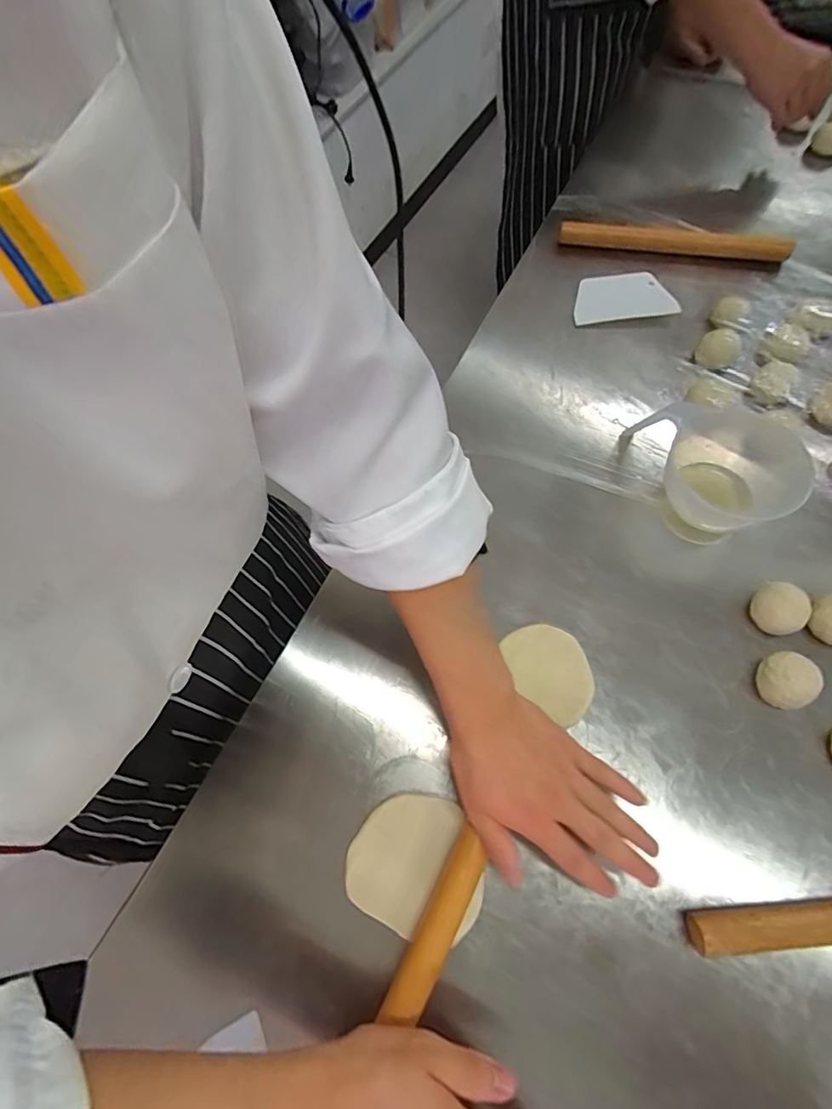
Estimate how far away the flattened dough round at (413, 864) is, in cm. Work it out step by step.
Endpoints: (407, 792), (407, 941)
True size ≈ 12.0 cm
Apparent size = 941 - 792 = 149 px
Focal length ≈ 500 px
Depth = focal length × true size / apparent size = 500 × 12.0 / 149 = 40.3 cm
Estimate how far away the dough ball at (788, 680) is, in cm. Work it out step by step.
Endpoints: (753, 681), (824, 681)
True size ≈ 6.2 cm
Apparent size = 824 - 753 = 71 px
Depth = focal length × true size / apparent size = 500 × 6.2 / 71 = 43.7 cm
